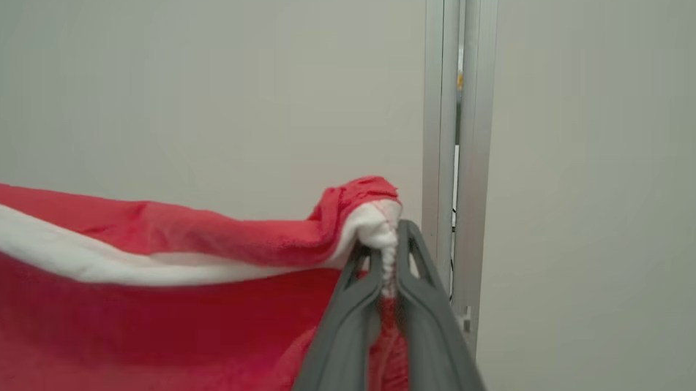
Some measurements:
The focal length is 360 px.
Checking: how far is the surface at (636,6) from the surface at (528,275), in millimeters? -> Approx. 291 millimeters.
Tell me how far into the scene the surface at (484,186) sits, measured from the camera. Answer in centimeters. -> Approx. 38.7 centimeters.
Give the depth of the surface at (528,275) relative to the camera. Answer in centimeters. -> Approx. 38.7 centimeters.
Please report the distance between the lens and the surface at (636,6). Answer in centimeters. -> Approx. 29.8 centimeters.
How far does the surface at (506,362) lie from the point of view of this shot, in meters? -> Approx. 0.415 meters.
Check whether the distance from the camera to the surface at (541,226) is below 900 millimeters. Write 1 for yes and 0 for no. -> 1
